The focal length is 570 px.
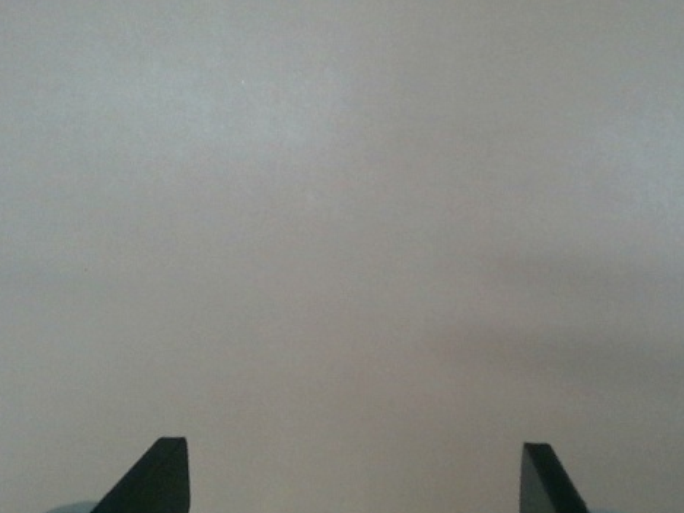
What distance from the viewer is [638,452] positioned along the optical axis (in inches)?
24.01

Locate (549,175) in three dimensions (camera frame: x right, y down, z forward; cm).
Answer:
(22.1, -8.6, 58.6)

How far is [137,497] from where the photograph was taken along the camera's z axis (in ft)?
0.42

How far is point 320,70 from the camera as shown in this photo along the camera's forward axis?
1.963 feet

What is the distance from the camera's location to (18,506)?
696 millimetres

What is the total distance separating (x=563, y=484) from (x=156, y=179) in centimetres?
58.1

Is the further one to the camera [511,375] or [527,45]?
[511,375]

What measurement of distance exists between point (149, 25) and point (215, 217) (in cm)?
21.1

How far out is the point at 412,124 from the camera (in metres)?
0.59

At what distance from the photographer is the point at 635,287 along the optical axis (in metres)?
0.59

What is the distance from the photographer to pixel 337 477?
0.65 metres

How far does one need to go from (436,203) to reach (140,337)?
14.29 inches

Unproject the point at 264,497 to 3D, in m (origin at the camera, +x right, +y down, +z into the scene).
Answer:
(-0.089, 0.281, 0.664)

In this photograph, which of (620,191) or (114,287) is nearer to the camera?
(620,191)

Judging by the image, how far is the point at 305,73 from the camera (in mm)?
600

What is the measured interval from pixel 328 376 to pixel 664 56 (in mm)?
496

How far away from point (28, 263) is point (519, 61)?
1.898 feet

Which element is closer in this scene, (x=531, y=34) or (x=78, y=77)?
(x=531, y=34)

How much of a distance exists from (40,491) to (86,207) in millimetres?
343

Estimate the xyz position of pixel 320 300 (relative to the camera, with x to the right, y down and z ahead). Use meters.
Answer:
(-0.023, 0.049, 0.628)

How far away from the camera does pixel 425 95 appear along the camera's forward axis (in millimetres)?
590
